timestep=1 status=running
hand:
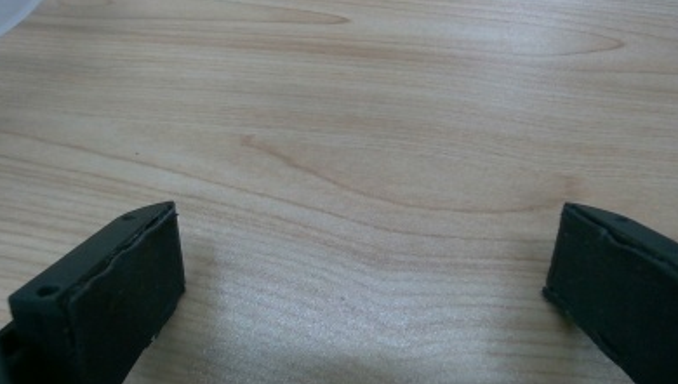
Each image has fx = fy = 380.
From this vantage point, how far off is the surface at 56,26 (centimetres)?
15.2 cm
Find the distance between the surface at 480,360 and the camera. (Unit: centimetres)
9.9 cm
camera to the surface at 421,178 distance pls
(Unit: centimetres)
12.2 cm
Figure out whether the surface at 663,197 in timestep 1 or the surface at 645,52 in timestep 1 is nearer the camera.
the surface at 663,197 in timestep 1
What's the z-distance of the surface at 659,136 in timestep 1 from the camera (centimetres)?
12.8 cm
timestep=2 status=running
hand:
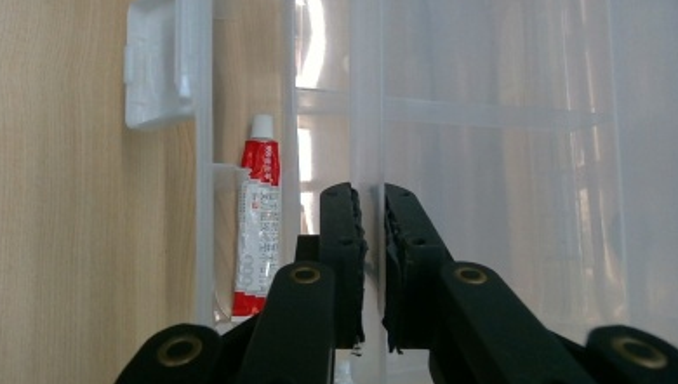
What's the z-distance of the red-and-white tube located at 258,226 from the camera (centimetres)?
25.0 cm
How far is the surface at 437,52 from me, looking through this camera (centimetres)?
19.8 cm
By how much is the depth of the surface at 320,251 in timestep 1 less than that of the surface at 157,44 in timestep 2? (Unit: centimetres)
8.3 cm
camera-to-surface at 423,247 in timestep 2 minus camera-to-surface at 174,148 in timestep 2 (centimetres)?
-17.3 cm
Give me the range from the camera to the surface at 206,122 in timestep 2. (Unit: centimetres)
16.5 cm
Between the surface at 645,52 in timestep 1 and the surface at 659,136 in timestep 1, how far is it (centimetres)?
3.9 cm
